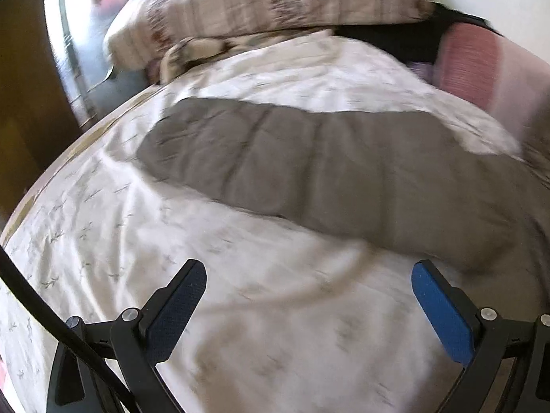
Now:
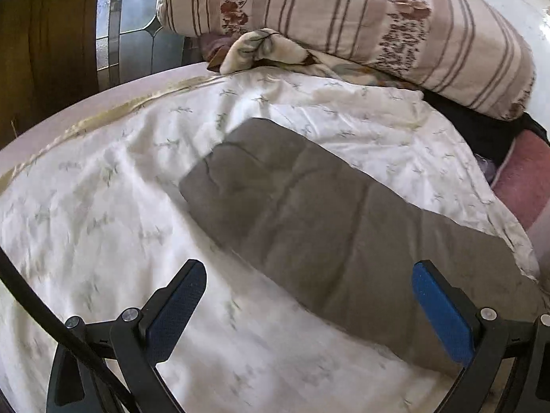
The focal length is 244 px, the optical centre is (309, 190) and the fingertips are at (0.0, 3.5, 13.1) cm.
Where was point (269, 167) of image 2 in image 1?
[187, 122]
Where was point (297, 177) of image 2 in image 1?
[206, 121]
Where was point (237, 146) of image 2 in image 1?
[167, 118]
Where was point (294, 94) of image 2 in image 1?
[216, 75]
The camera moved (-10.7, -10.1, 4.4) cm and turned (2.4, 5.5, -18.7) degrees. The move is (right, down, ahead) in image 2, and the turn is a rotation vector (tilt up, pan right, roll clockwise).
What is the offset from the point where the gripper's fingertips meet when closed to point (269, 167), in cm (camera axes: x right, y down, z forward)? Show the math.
Match in image 1: (187, 122)
Lens distortion: too large to triangulate
Depth by eye ≈ 21.2 cm
Right of the camera = (x - centre x) · depth / focal length = (269 - 309) · 21.2 / 244 = -3.5 cm
Down from the camera = (y - centre y) · depth / focal length = (167 - 190) · 21.2 / 244 = -2.0 cm
From the fingertips = (right, down, depth) - fingertips = (-3.5, -2.0, 21.2) - (0.0, 3.5, 13.1) = (-3.5, -5.5, 8.1) cm
Between the fingers? no
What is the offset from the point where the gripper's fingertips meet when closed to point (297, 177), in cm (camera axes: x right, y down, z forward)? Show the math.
Match in image 1: (206, 121)
Lens distortion: too large to triangulate
Depth by eye ≈ 21.6 cm
Right of the camera = (x - centre x) · depth / focal length = (297 - 309) · 21.6 / 244 = -1.1 cm
Down from the camera = (y - centre y) · depth / focal length = (177 - 190) · 21.6 / 244 = -1.2 cm
From the fingertips = (right, down, depth) - fingertips = (-1.1, -1.2, 21.6) - (0.0, 3.5, 13.1) = (-1.1, -4.7, 8.5) cm
Between the fingers? no
